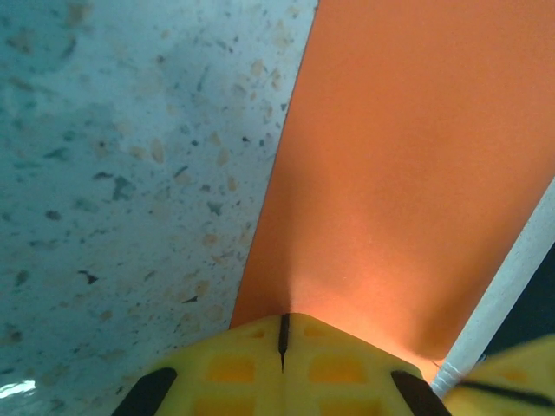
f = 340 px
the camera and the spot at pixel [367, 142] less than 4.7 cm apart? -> no
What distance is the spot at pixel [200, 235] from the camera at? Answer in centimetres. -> Seen from the camera, the spot at pixel [200, 235] lies at a depth of 6.2 cm.
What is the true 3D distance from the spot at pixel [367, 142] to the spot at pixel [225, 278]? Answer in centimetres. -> The spot at pixel [367, 142] and the spot at pixel [225, 278] are 4.3 cm apart.
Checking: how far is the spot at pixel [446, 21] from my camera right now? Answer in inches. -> Along the camera's viewing axis, the spot at pixel [446, 21] is 2.9 in out.
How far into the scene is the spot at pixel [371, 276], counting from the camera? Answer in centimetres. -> The camera is separated from the spot at pixel [371, 276] by 10.0 cm.
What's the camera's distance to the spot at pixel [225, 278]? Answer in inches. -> In this image, the depth of the spot at pixel [225, 278] is roughly 2.8 in.
